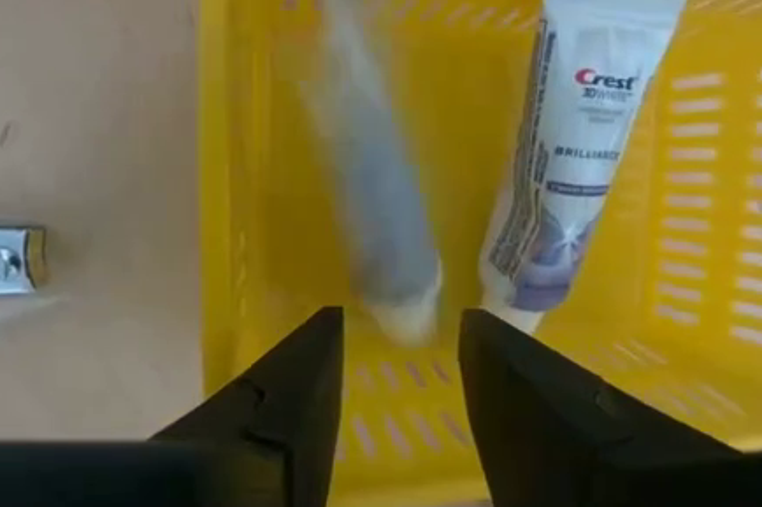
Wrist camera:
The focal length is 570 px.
**Question:** Would you say the end effector should go up or down, in its camera view, to point directly at the small white-blue toothpaste tube seen at (611, 14)?
**Answer:** up

**Question:** Work out how far the gripper fingertips are from the yellow bin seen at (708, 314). Measure in cm. Number only.
**Answer:** 10.5

**Question:** How far is the small white-blue toothpaste tube seen at (611, 14) in front of your fingers, counting only the direction they point? Measure in cm. Number only.
**Answer:** 3.2

**Question:** how much to nudge the hand left or right for the small white-blue toothpaste tube seen at (611, 14)
Measure in cm. Number only. Positive means right.
**Answer:** 4.3

